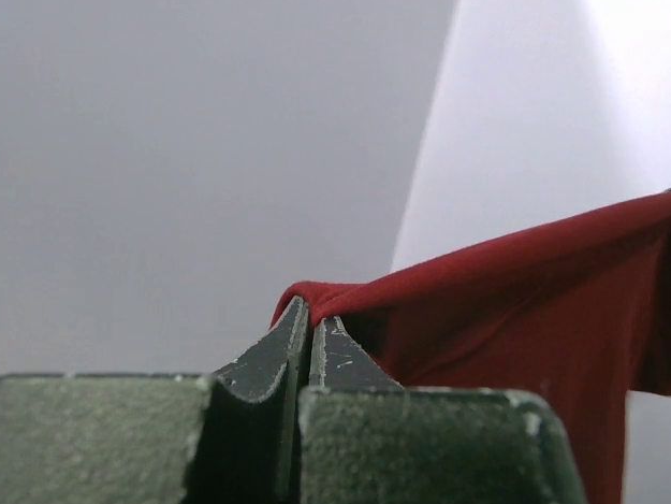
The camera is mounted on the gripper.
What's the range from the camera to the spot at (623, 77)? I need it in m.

Looks like 0.679 meters.

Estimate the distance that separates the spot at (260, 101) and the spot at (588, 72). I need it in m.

It comes to 0.573 meters.

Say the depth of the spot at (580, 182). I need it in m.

Depth: 0.756 meters.

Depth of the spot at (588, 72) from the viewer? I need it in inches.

Maybe 28.4 inches.

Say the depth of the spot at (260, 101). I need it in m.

The depth is 0.751 meters.

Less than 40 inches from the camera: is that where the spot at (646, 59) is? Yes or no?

yes

